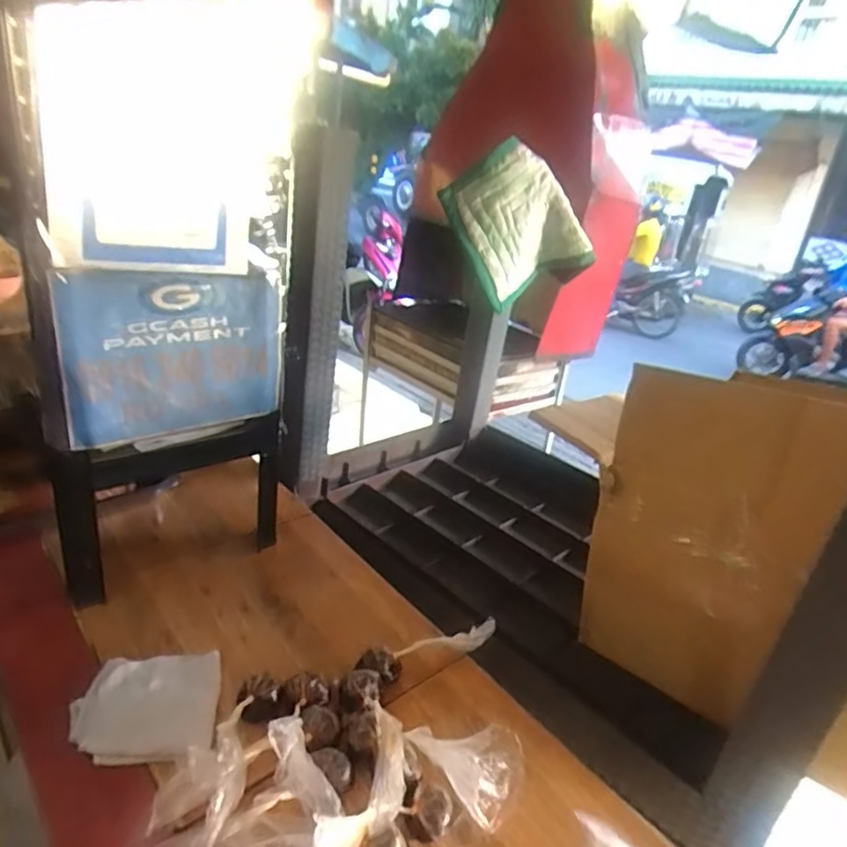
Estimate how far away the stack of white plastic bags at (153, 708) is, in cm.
71.1
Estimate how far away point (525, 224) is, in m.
1.331
